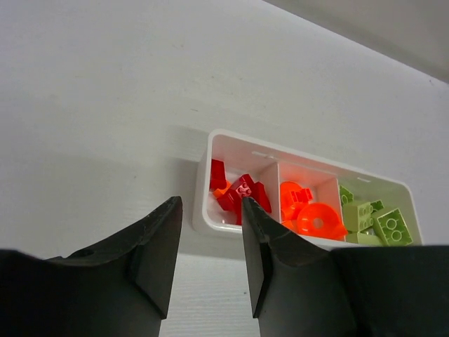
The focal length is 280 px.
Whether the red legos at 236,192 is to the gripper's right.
Yes.
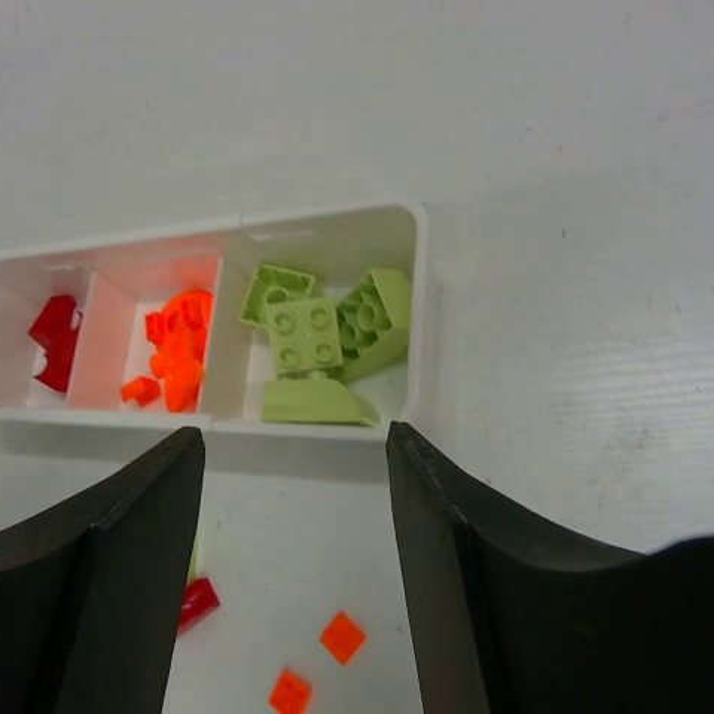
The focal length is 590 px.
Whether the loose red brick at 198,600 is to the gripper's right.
No.
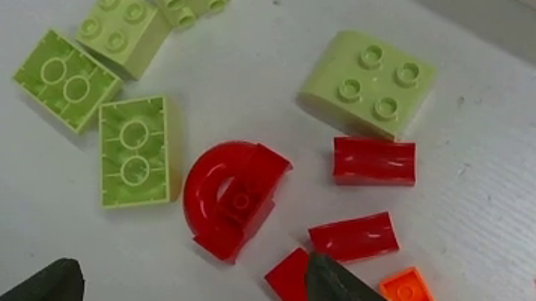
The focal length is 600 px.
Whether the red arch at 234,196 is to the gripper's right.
Yes.
